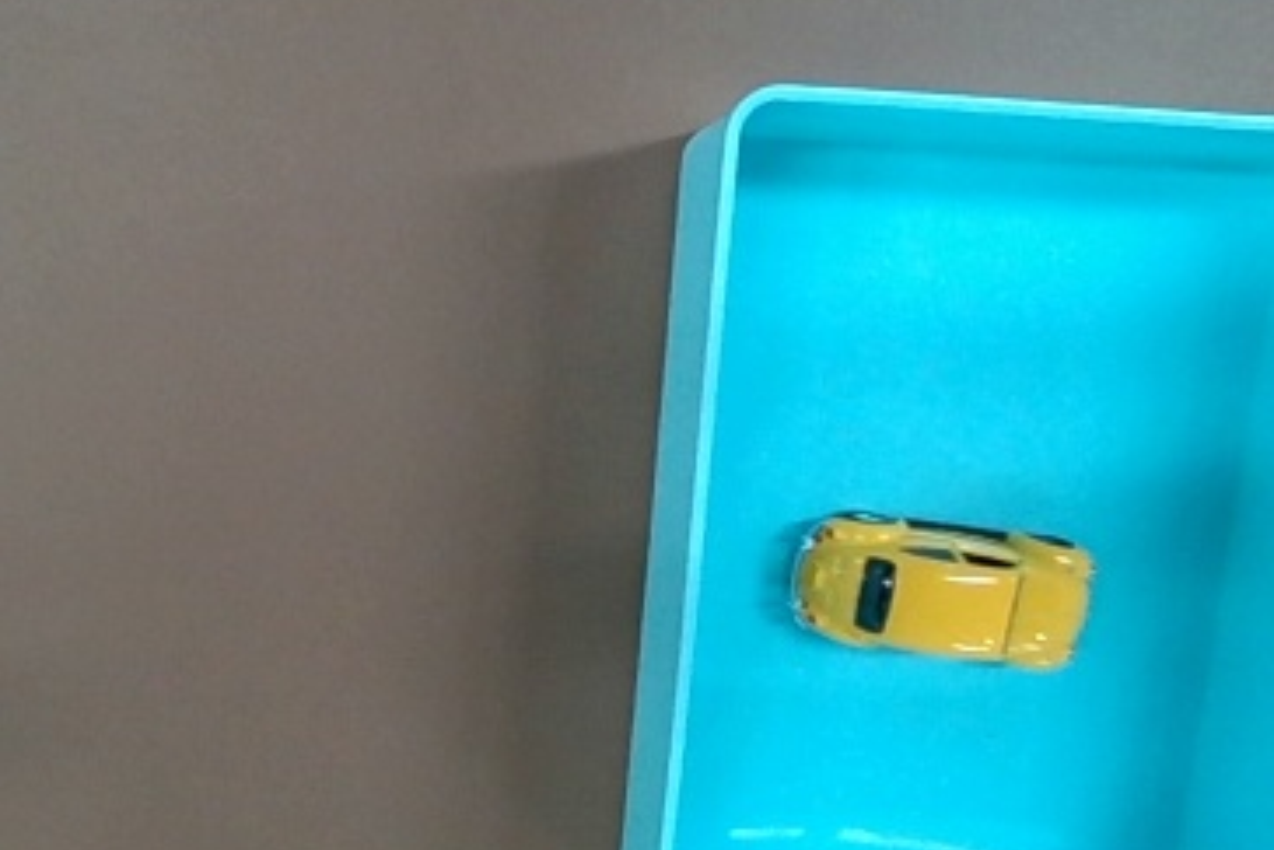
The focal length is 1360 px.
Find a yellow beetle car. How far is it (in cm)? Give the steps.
Position in the image: (946, 589)
Opposite edges: (797, 569), (1085, 608)
Size in the image = √((1085 − 797)² + (608 − 569)²) = 291 px
Physical size ≈ 10.1 cm
Depth = focal length × physical size / size in the image = 1360 × 10.1 / 291 = 47.2 cm
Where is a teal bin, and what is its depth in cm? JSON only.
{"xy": [1202, 344], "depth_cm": 48.9}
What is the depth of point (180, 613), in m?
0.49
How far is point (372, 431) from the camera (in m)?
0.48
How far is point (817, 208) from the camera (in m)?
0.48
